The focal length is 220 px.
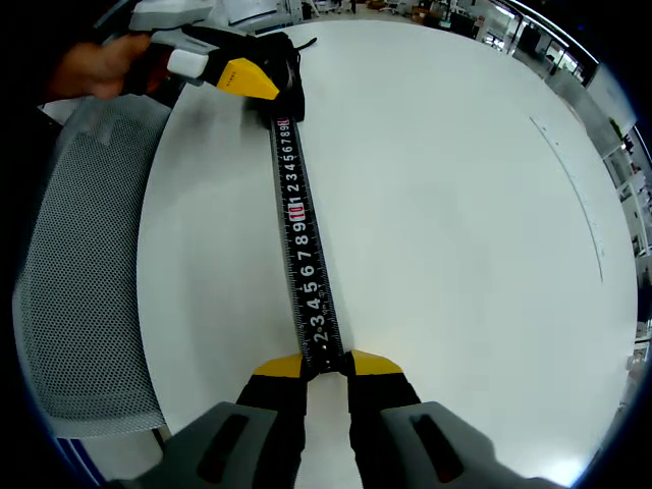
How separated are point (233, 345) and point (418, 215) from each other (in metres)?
0.16

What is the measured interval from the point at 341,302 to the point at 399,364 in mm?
57

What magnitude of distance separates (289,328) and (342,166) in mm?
124

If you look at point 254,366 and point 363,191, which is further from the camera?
point 363,191

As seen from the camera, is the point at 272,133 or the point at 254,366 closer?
the point at 254,366

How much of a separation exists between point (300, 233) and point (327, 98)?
15.9 centimetres

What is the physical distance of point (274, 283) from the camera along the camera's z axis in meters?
0.14

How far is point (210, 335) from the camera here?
13.0 cm

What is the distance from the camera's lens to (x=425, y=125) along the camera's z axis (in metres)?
0.17

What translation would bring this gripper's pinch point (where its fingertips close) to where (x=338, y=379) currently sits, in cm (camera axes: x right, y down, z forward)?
(0.2, 1.9, -0.7)

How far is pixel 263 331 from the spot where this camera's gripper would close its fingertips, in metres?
0.05

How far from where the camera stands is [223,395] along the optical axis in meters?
0.12

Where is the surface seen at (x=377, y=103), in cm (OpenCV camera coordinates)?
(4.9, -15.2, 17.9)

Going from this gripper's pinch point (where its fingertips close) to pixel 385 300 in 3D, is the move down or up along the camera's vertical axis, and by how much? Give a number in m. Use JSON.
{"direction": "up", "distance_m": 0.031}

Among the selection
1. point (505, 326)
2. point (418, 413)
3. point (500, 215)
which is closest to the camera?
point (418, 413)

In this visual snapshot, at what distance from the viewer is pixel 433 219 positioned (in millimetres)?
143

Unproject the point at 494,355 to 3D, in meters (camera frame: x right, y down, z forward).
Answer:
(0.126, 0.079, 0.114)

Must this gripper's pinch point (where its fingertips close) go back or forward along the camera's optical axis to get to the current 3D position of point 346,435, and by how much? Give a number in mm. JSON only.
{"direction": "back", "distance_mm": 19}

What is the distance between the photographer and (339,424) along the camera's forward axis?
11.0cm

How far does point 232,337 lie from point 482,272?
0.610 ft

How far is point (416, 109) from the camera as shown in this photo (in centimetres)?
17.5

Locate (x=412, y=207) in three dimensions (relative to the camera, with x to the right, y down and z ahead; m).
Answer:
(0.060, -0.032, 0.146)

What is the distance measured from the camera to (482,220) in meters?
0.14

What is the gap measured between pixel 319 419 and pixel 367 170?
7.22 inches

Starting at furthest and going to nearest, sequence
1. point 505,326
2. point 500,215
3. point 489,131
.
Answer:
point 489,131 > point 500,215 > point 505,326

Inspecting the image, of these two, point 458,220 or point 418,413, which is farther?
point 458,220

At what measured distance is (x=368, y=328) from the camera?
12.7 cm
